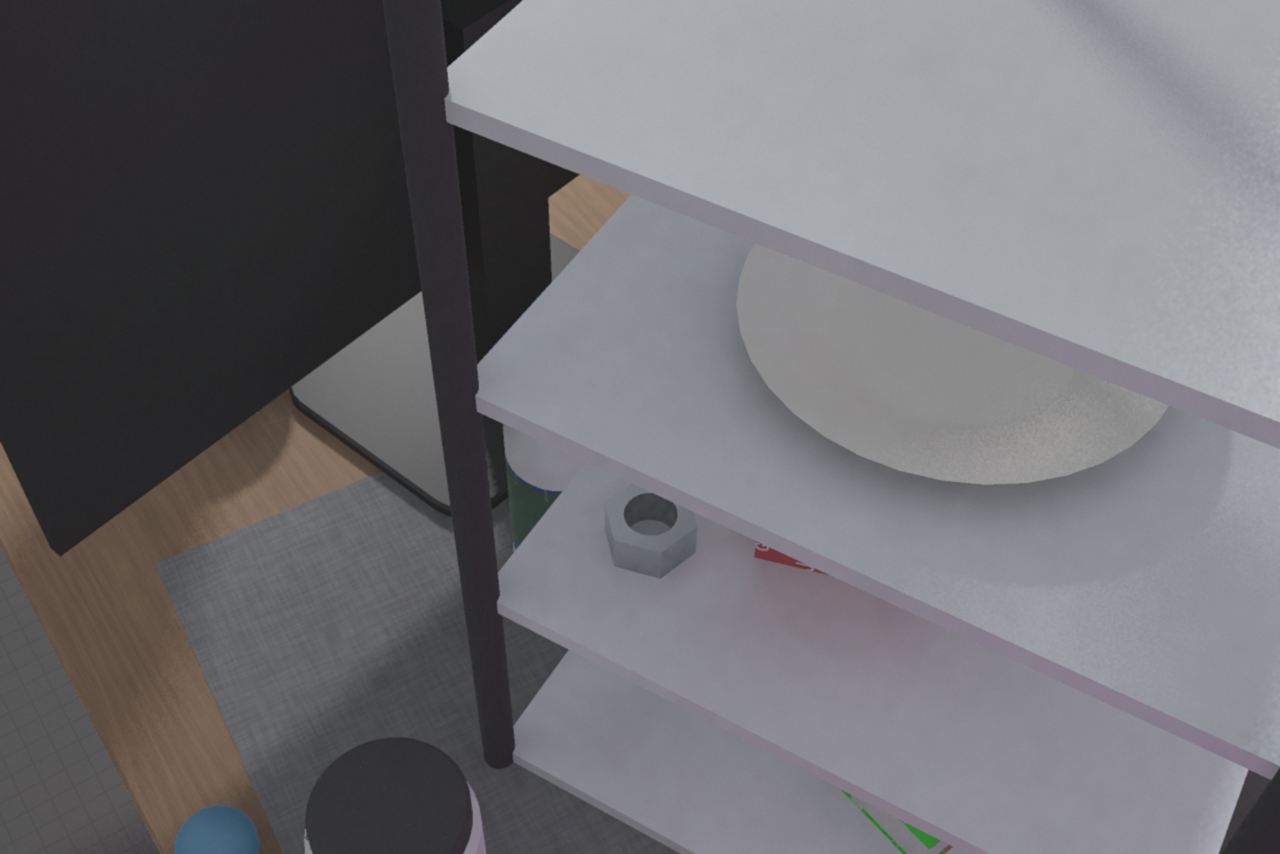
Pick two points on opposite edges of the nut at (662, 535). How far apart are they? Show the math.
Physical size ≈ 4.2 cm
Opposite edges: (605, 520), (695, 544)
Size in pixels = √((695 - 605)² + (544 - 520)²) = 93 px
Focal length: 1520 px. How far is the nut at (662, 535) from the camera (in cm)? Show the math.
Depth = focal length · physical size / size in pixels = 1520 · 4.2 / 93 = 68.6 cm
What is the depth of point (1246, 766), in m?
0.488
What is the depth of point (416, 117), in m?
0.474
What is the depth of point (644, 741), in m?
0.792
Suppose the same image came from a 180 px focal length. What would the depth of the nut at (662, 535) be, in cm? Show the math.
Depth = focal length · physical size / size in pixels = 180 · 4.2 / 93 = 8.1 cm
